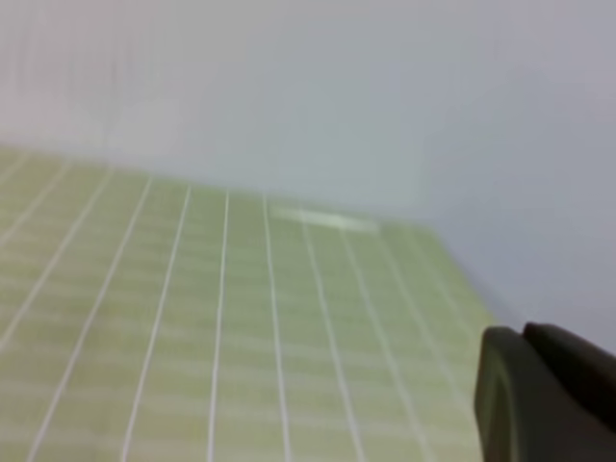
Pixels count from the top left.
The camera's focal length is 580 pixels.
- What is the distance between the camera and point (388, 208)? Measure in meters. Leave out the unit.
= 0.795
- Say which is nearer to the lens: point (176, 441) or point (464, 144).
= point (176, 441)
- Is distance camera to point (325, 406) smaller than 0.83 m? Return a boolean.
= True
- Can you tell me whether point (551, 94) or point (192, 359) is closer to the camera?
= point (192, 359)
- For this image, determine the depth of point (66, 150). Measure in meters. Leave out the unit.
= 0.730
